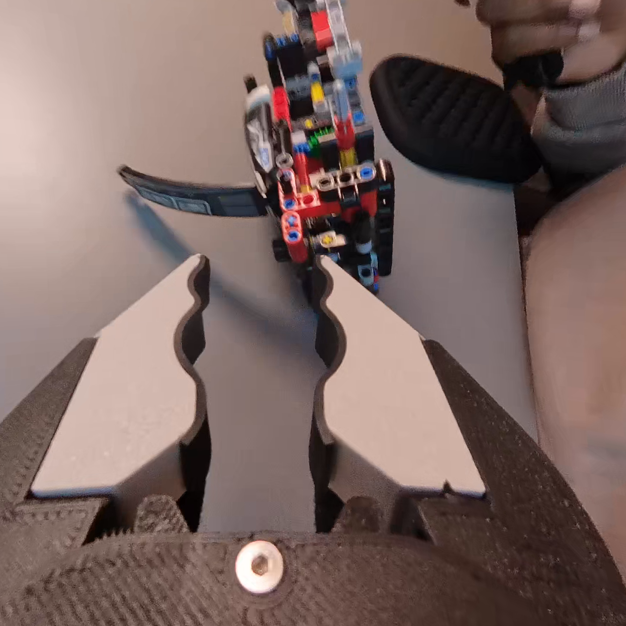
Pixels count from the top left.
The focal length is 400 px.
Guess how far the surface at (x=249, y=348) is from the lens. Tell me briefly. The surface at (x=249, y=348) is at a depth of 22.5 centimeters.
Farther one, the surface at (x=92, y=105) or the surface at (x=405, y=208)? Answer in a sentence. Of the surface at (x=92, y=105) and the surface at (x=405, y=208), the one sitting further away is the surface at (x=405, y=208).
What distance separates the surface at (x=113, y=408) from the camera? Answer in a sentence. Along the camera's viewing axis, the surface at (x=113, y=408) is 7.2 centimeters out.
